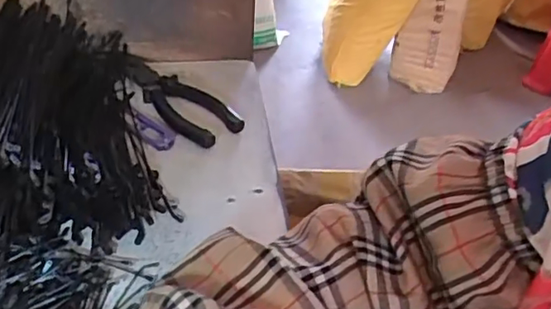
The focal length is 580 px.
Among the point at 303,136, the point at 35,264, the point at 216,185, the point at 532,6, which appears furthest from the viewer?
the point at 532,6

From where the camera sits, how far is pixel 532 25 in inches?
103.72

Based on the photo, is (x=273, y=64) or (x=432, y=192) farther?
(x=273, y=64)

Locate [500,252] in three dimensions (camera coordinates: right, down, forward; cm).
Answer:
(11.0, 4.8, 28.6)

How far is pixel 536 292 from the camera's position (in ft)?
0.90

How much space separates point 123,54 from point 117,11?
46 millimetres

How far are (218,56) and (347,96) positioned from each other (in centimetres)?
155.3

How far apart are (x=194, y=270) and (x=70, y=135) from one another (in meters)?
0.20

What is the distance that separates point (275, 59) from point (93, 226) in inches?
71.73

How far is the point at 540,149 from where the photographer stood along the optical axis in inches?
11.21

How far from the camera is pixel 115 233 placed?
0.42 metres

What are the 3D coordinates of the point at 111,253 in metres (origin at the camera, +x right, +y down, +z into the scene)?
(-0.115, 0.069, 0.410)

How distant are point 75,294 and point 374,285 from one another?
19.3cm

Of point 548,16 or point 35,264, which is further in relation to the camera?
point 548,16

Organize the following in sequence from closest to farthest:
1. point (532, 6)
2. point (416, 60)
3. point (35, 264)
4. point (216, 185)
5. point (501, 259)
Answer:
1. point (501, 259)
2. point (35, 264)
3. point (216, 185)
4. point (416, 60)
5. point (532, 6)

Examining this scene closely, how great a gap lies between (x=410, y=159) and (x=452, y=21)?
172.1cm

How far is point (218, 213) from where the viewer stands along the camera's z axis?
45.4 centimetres

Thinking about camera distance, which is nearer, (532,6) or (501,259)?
(501,259)

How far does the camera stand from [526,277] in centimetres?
29.2

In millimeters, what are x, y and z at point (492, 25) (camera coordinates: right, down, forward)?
(906, -540, 2438)

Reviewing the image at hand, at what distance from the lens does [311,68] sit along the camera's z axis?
2259mm

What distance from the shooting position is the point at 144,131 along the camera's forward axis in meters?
0.53

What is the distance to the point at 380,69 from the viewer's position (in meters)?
2.17
